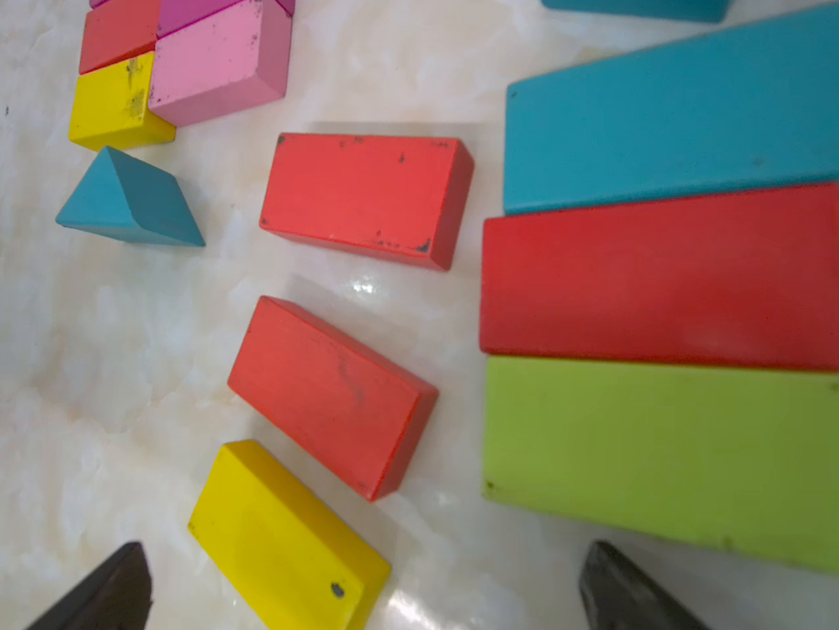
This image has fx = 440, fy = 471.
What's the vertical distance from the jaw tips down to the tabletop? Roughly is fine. 3 cm
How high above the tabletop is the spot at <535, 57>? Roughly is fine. 0 cm
